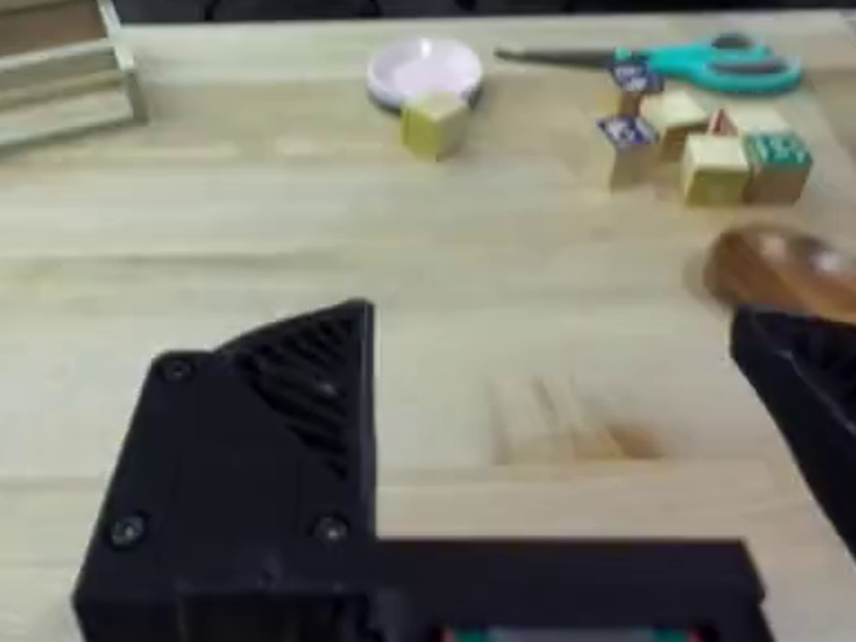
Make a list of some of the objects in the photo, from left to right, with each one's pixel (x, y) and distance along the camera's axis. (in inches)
pink bowl: [410, 69]; 22.9 in
wooden block: [432, 127]; 19.5 in
wooden block: [625, 147]; 18.4 in
wooden block: [630, 103]; 20.3 in
wooden block: [672, 116]; 19.2 in
wooden block: [714, 172]; 17.9 in
teal scissors: [728, 63]; 22.5 in
wooden block: [730, 121]; 19.0 in
wooden block: [781, 163]; 17.8 in

